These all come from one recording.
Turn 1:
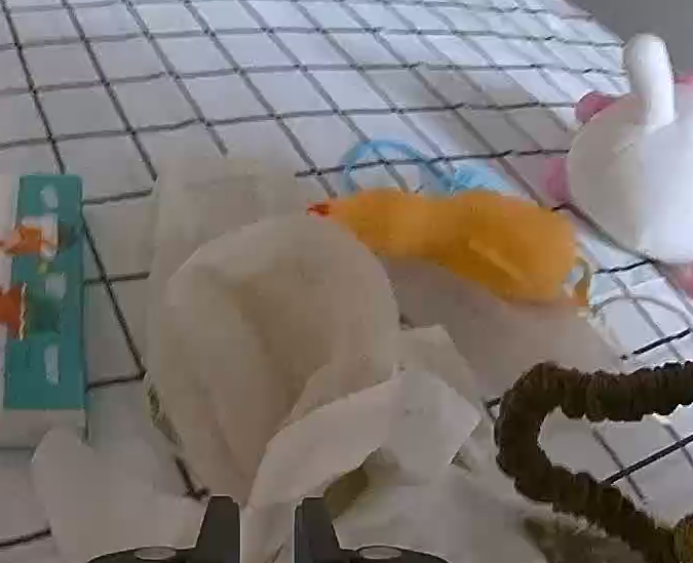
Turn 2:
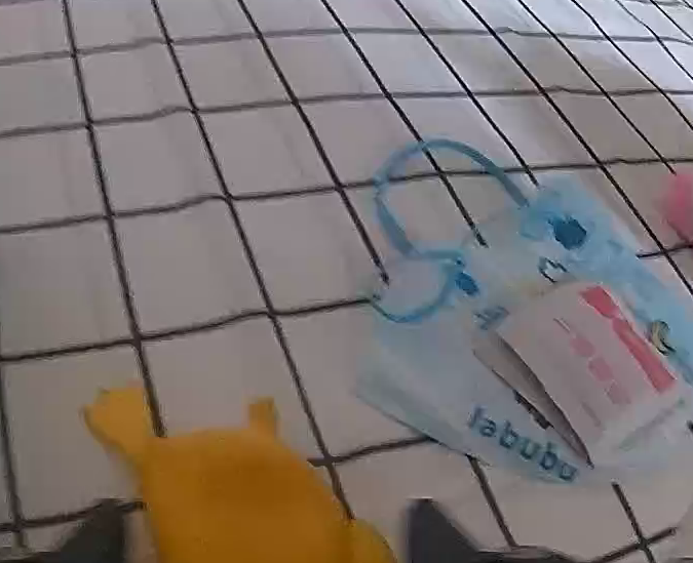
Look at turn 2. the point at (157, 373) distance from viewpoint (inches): 7.6
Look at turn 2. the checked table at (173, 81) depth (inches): 10.8
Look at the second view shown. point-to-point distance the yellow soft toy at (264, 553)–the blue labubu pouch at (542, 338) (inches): 4.6
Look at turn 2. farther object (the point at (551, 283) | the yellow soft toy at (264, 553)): point at (551, 283)
